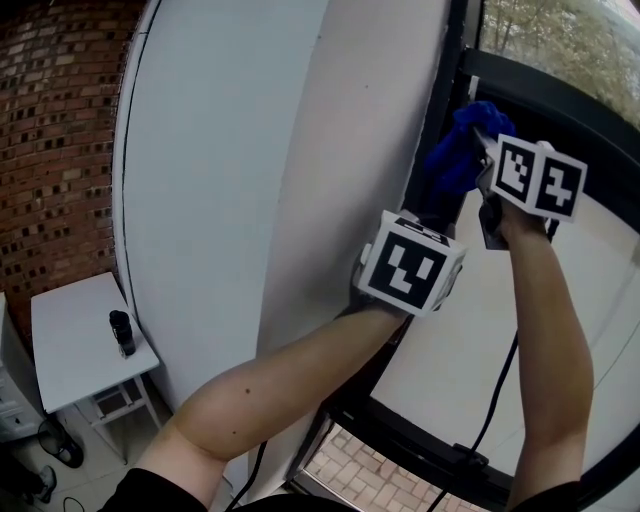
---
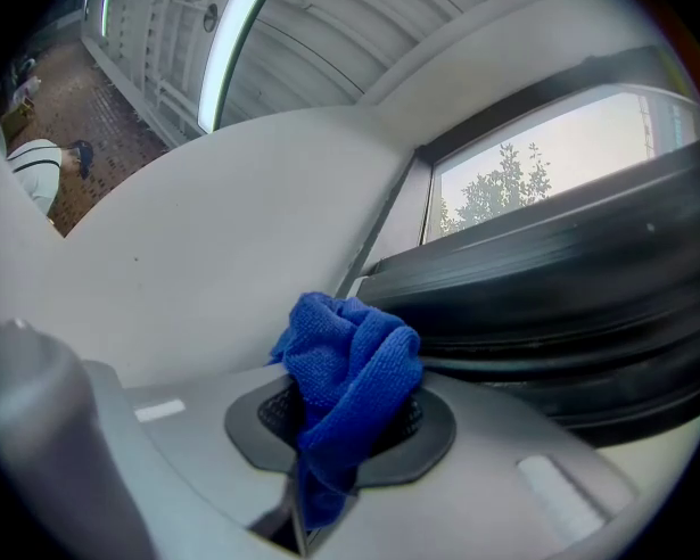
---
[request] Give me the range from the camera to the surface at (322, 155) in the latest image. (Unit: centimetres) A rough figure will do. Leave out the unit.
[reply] 28
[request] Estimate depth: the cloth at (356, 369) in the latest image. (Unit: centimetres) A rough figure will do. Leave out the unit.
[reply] 6
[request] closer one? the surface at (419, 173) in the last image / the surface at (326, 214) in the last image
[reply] surface at (326, 214) in the last image
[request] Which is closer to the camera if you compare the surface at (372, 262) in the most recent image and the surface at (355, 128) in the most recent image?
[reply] surface at (372, 262) in the most recent image
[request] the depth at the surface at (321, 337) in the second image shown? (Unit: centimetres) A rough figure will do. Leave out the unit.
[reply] 6
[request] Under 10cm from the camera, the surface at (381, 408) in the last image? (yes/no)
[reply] Yes
